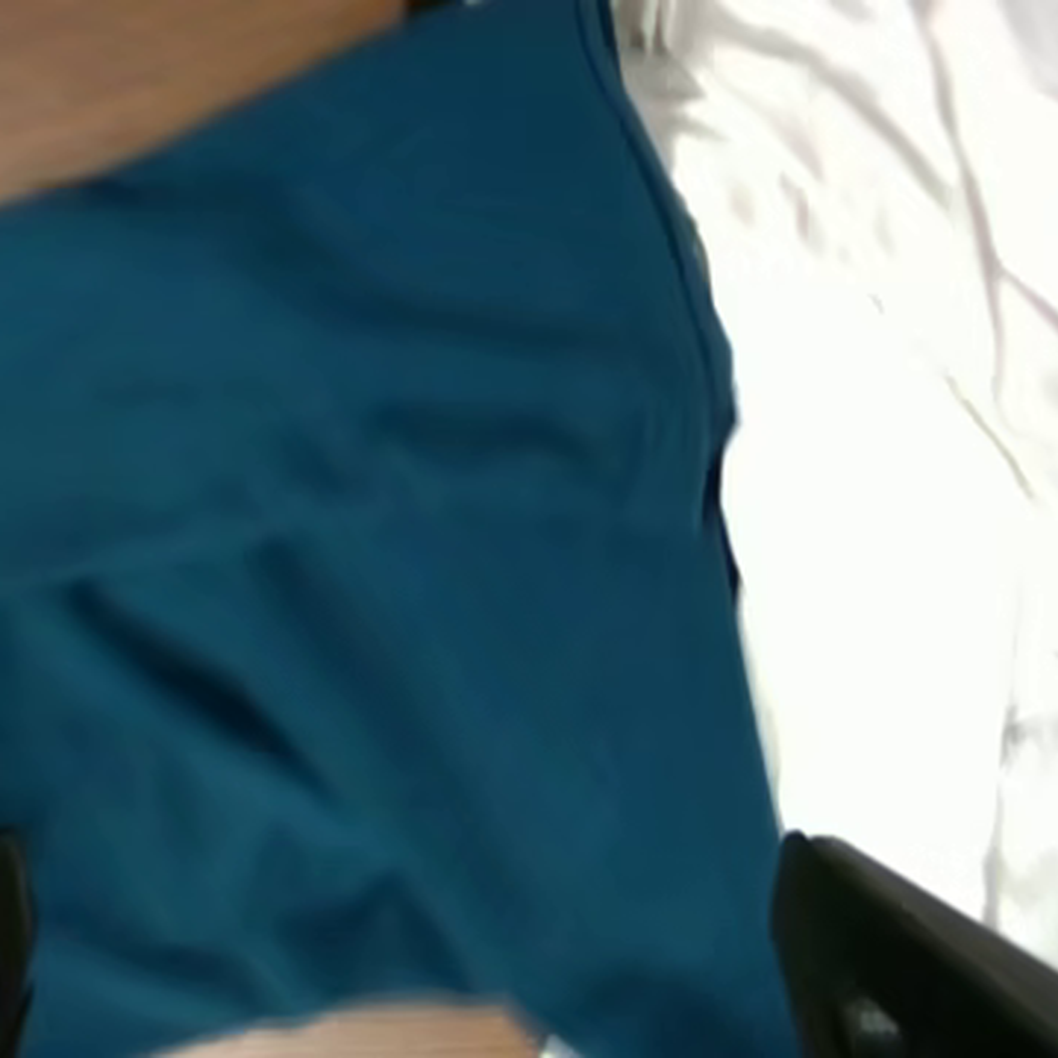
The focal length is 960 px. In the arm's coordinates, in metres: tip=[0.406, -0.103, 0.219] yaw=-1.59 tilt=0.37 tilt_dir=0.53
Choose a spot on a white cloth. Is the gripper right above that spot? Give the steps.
White cloth: pixel (933, 383)
Going straight down, the gripper lands at: (558, 560)
Error right in the picture ≈ 0.102 m
Error up in the picture ≈ 0.055 m
Picture right, in the arm's axes = (cos(yaw), sin(yaw)) = (cos(-1.59), sin(-1.59)) = (-0.019, -1.000)
Picture up, in the arm's axes = (-sin(yaw), cos(yaw)) = (1.000, -0.019)
Move = error right × picture right + error up × picture up = 0.102 × (-0.019, -1.000) + 0.055 × (1.000, -0.019) = (0.053, -0.103) m
Goal = tip + move = (0.406, -0.103) + (0.053, -0.103) = (0.459, -0.206) m
Length of the move = √(0.053² + (-0.103)²) = 0.116 m
Lined up (within 0.02 m)? 0.116 ≥ 0.02, so no
